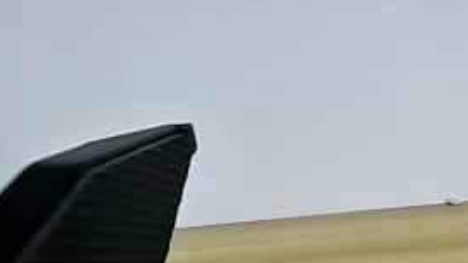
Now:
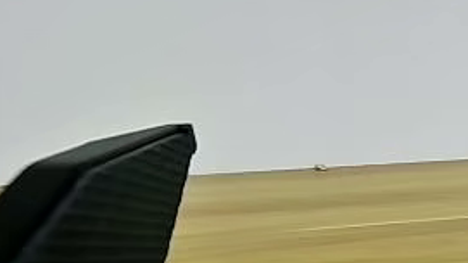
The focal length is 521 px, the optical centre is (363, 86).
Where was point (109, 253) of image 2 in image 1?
on the gripper
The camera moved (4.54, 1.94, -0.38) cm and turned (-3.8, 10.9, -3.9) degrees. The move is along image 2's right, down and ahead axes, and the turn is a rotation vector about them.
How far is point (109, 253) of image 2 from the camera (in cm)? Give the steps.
Match in image 1: it moves with the camera, so can't triangulate
Estimated depth ≈ 7.0 cm
